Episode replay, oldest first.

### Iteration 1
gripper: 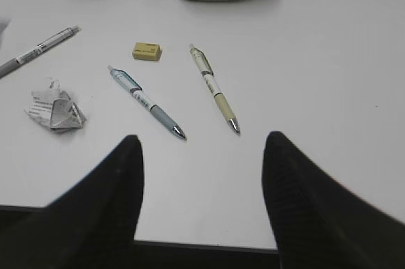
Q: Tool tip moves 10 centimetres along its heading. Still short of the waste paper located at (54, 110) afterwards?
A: yes
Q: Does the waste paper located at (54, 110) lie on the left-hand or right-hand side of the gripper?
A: left

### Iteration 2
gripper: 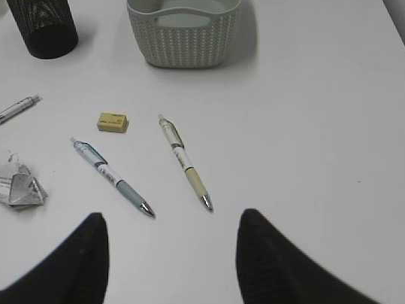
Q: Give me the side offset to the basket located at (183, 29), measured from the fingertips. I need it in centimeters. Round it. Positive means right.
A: 2

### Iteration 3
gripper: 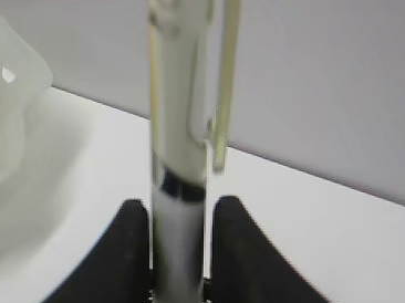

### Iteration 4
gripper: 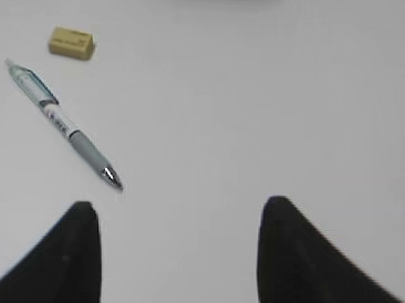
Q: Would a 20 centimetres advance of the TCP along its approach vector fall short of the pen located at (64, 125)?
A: yes
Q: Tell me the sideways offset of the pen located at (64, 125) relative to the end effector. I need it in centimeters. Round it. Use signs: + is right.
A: -8

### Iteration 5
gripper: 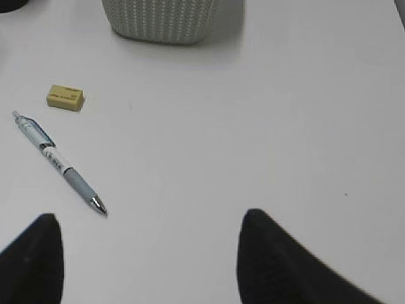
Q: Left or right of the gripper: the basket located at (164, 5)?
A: right
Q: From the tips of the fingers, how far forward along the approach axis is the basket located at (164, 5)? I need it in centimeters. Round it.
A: 38
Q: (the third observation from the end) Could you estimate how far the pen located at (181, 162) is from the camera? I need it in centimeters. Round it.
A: 10

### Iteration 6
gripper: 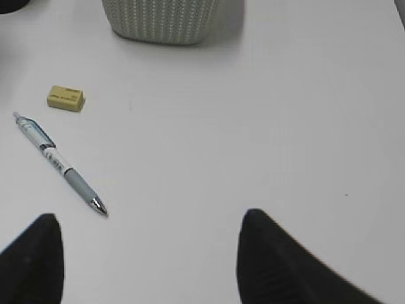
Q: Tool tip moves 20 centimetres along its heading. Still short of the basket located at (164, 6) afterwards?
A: yes
